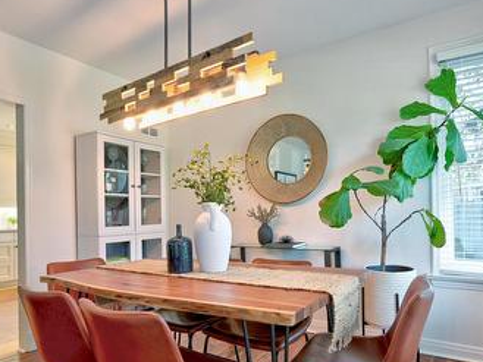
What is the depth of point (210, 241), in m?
2.060
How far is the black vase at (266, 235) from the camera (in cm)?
354.5
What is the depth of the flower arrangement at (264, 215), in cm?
364.3
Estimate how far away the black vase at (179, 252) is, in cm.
208.2
